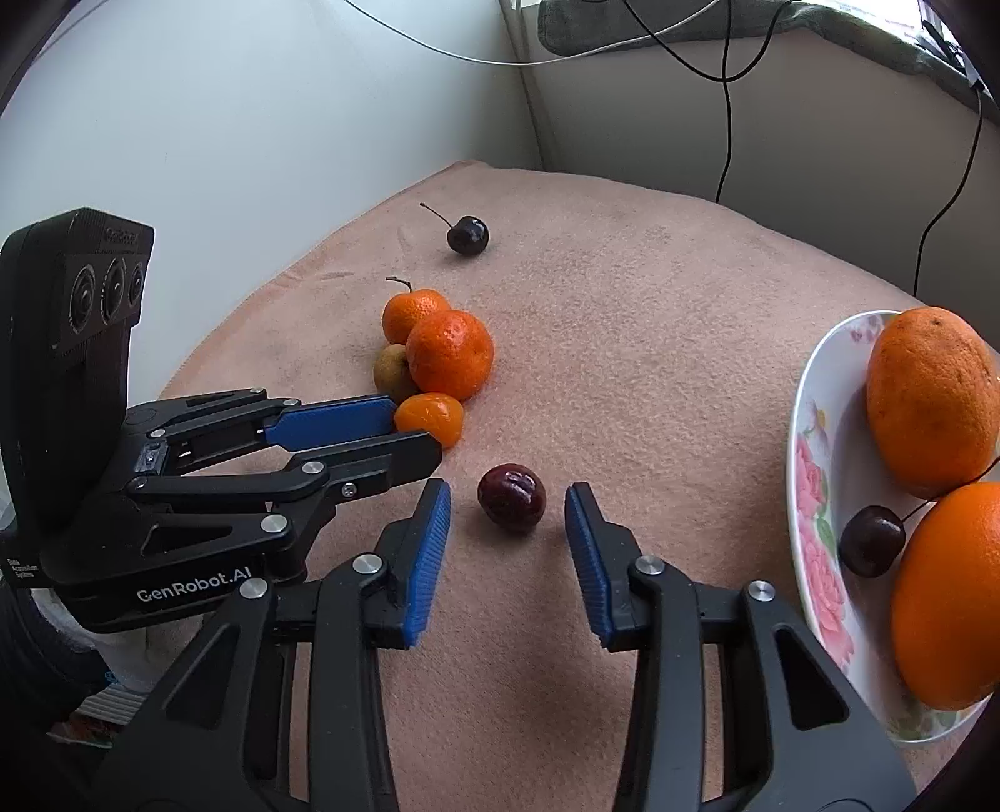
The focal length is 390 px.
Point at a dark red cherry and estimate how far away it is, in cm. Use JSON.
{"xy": [511, 497], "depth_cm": 12.1}
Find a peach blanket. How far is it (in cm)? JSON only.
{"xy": [657, 350], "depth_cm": 16.5}
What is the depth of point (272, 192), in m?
0.262
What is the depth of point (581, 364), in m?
0.170
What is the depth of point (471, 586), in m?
0.120
